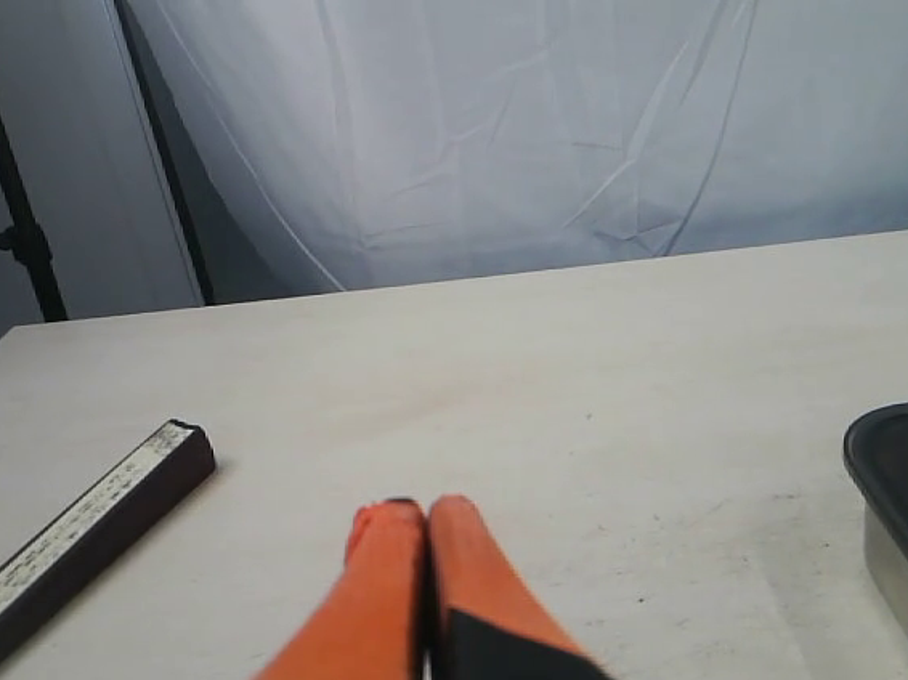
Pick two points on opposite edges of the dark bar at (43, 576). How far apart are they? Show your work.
True size ≈ 3.5 cm
Endpoints: (19, 548), (67, 602)
Size in pixels = sqrt((67 - 19)^2 + (602 - 548)^2) = 72 px
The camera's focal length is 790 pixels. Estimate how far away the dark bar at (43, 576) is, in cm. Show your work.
Distance from the camera = focal length * true size / size in pixels = 790 * 3.5 / 72 = 38.4 cm
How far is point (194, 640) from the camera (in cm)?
35.9
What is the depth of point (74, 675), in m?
0.351
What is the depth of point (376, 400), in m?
0.518
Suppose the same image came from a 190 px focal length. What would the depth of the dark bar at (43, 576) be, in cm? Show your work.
Distance from the camera = focal length * true size / size in pixels = 190 * 3.5 / 72 = 9.2 cm
